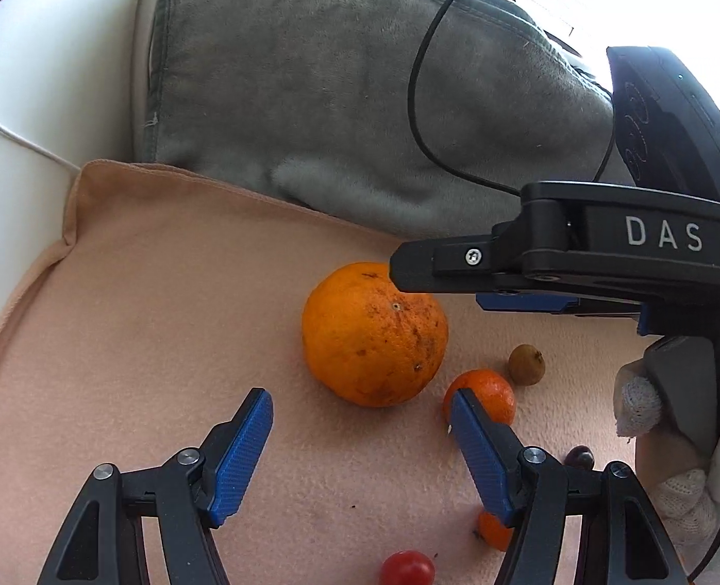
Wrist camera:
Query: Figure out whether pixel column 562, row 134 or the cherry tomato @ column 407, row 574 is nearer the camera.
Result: the cherry tomato @ column 407, row 574
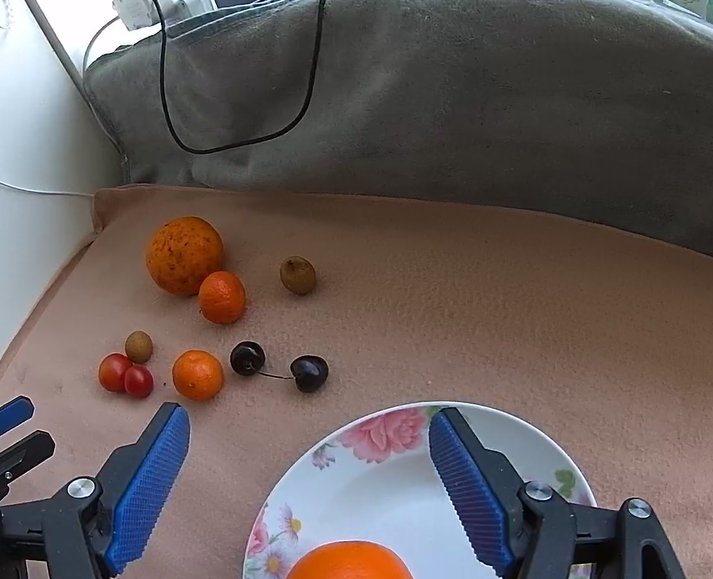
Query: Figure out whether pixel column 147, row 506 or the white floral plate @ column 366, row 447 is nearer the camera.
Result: pixel column 147, row 506
